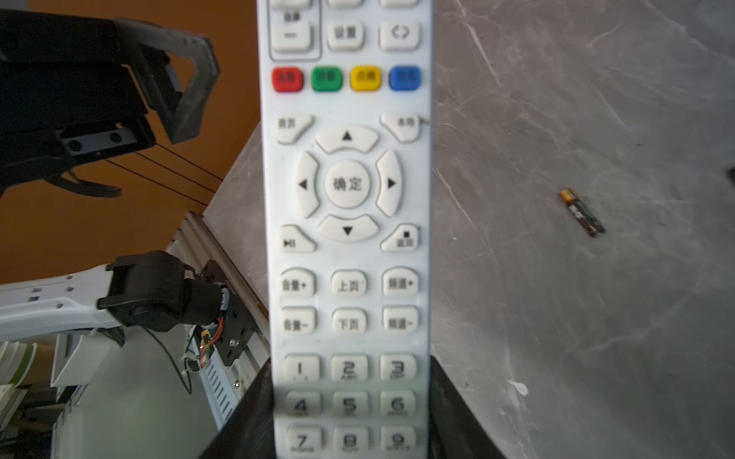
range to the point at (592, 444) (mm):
173
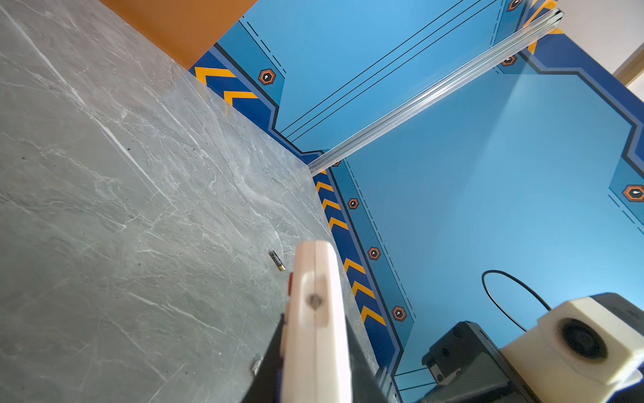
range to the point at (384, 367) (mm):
741
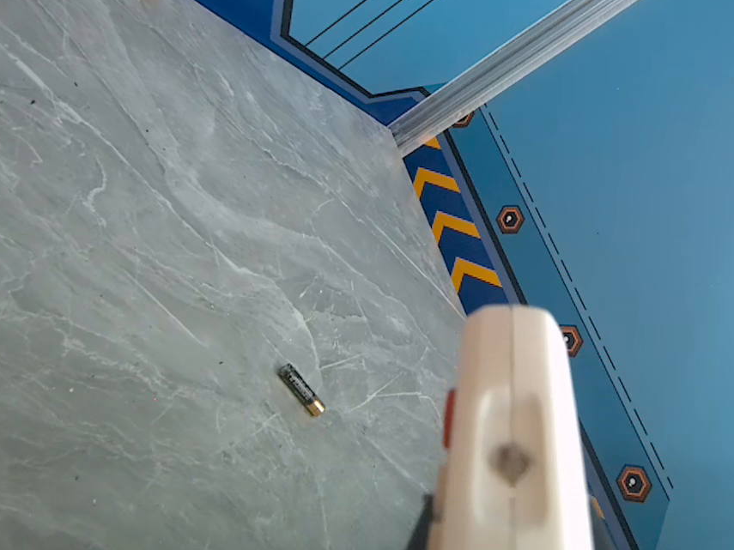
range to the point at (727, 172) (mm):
710
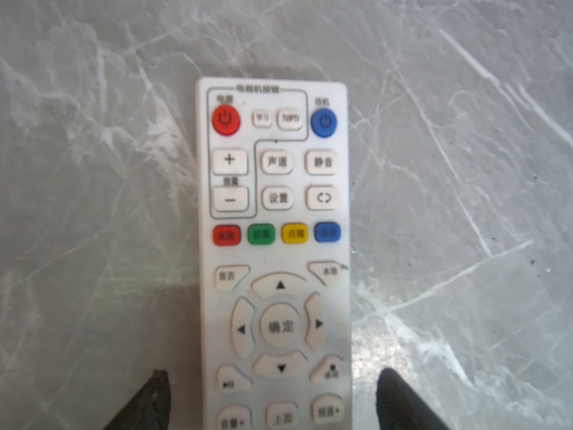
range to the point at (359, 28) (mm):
112
